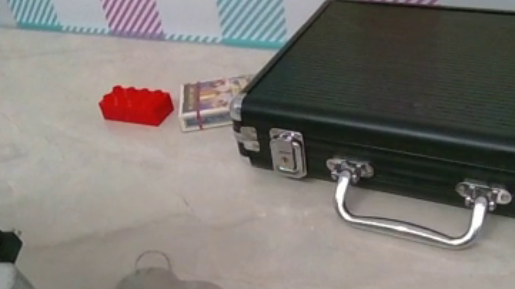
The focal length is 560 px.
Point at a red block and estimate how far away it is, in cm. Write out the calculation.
Position in the image: (126, 104)
Endpoints: (100, 102), (171, 109)
Apparent span = sqrt((171 - 100)^2 + (109 - 102)^2) = 71 px
Actual span ≈ 6.9 cm
Distance from the camera = focal length * actual span / apparent span = 560 * 6.9 / 71 = 54.4 cm
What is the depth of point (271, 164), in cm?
44.6
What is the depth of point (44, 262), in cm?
41.1
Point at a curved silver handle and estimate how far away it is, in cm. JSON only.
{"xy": [345, 172], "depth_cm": 40.2}
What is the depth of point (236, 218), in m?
0.423
